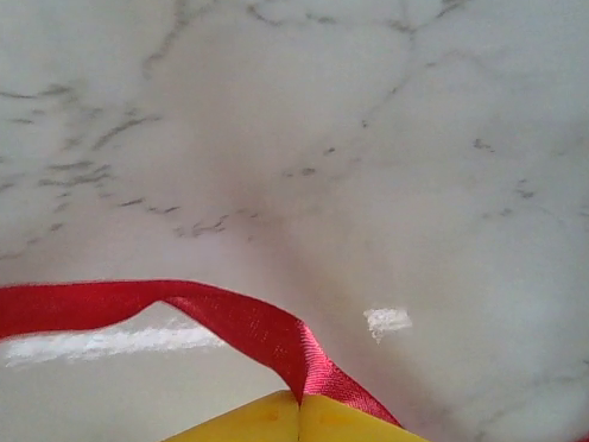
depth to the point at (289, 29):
9 centimeters
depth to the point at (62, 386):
11 centimeters
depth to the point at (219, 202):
10 centimeters
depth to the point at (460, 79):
9 centimeters
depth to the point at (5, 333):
11 centimeters
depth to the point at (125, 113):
9 centimeters
